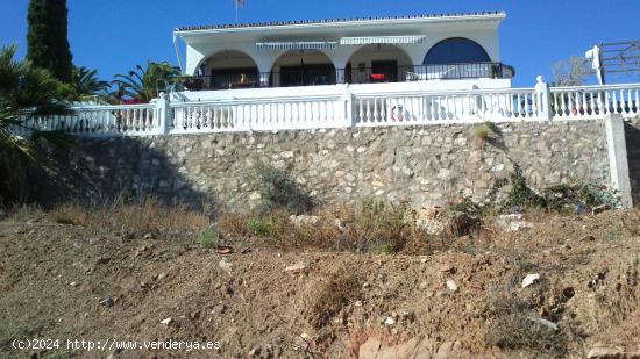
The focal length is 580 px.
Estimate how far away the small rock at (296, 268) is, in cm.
682.0
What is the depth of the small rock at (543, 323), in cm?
539.1
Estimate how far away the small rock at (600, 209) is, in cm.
1061.7
